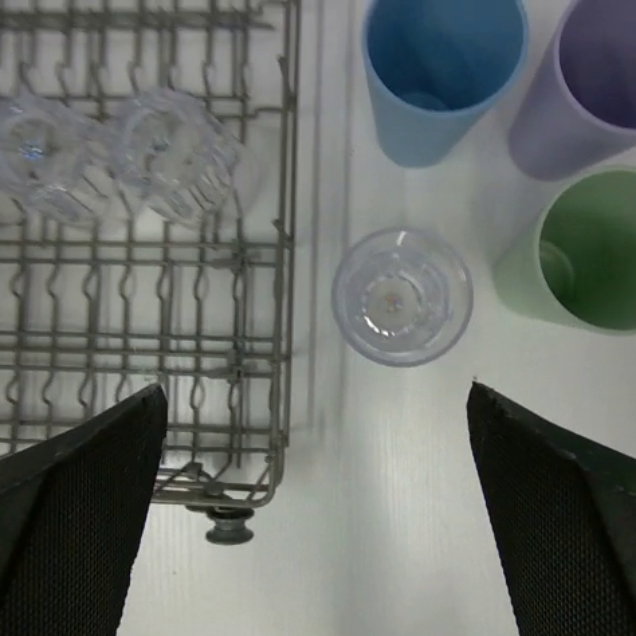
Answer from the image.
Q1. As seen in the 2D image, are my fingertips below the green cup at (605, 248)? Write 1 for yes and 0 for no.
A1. 1.

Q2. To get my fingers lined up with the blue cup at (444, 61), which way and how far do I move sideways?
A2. The side-to-side move that centers the gripper on the blue cup at (444, 61) is 8.6 cm right.

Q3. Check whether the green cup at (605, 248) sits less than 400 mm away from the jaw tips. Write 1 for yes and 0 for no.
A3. 1

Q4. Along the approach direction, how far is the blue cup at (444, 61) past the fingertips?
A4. In the gripper's forward direction, the gap from the tips to the blue cup at (444, 61) measures 27.4 cm.

